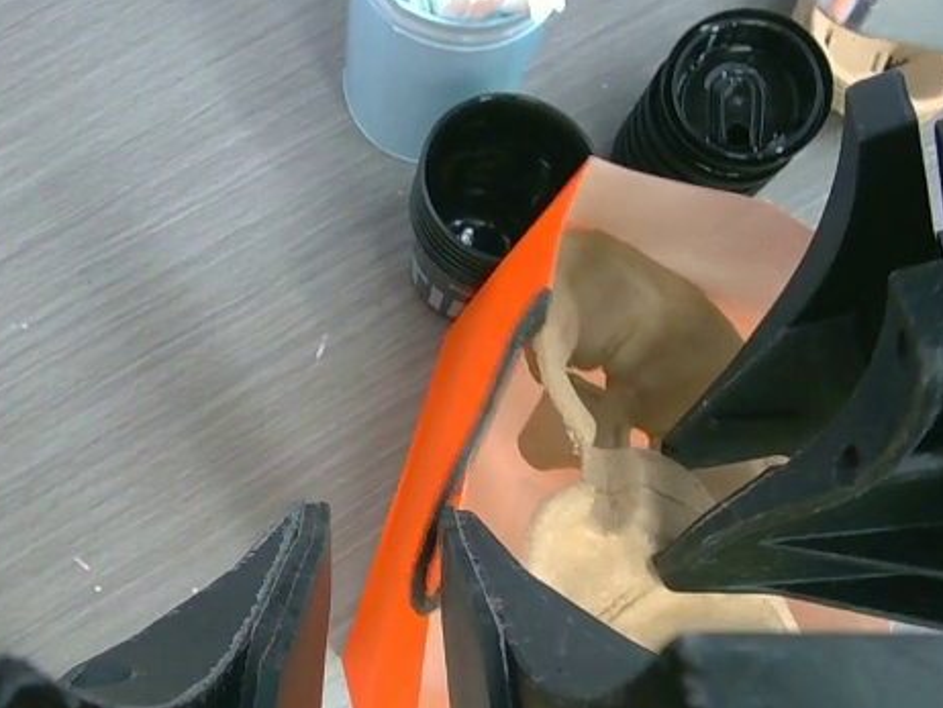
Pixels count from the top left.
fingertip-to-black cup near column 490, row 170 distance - 295 millimeters.
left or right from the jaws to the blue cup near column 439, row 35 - Right.
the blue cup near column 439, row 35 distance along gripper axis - 288 millimeters.
